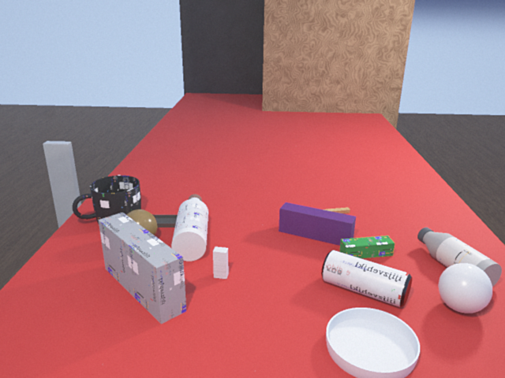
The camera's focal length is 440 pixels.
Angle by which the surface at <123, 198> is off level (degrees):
90°
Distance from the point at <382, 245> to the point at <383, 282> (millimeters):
144 millimeters
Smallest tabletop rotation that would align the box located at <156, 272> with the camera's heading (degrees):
42°
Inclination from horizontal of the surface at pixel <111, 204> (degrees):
89°
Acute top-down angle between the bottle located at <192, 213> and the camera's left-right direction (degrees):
86°
